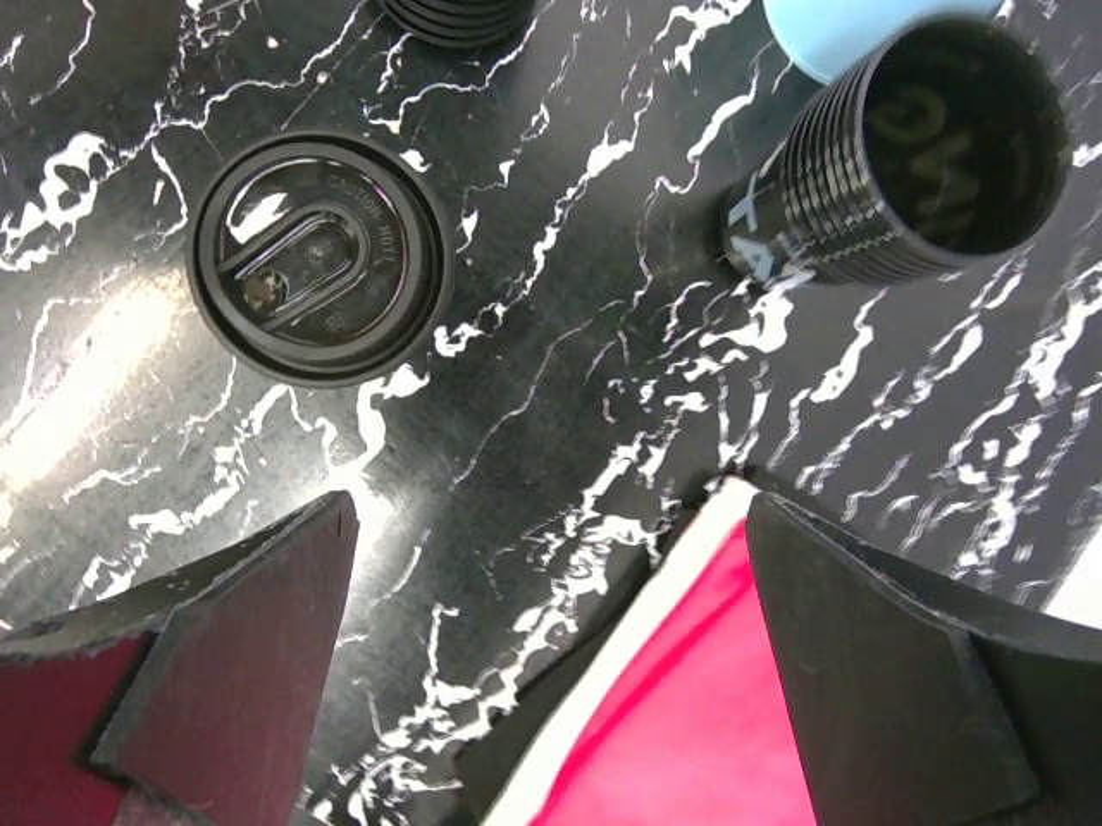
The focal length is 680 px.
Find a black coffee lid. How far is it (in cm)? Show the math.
Pixel: (319, 250)
Opposite edges: (237, 354), (401, 162)
Span in pixels = √((401 − 237)² + (354 − 162)²) = 253 px
Real span ≈ 8.7 cm
Distance from the camera = focal length × real span ÷ span in pixels = 680 × 8.7 ÷ 253 = 23.4 cm
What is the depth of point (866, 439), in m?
0.388
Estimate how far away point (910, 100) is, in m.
0.272
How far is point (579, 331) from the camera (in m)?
0.353
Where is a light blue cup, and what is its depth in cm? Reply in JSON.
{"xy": [823, 35], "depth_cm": 34.5}
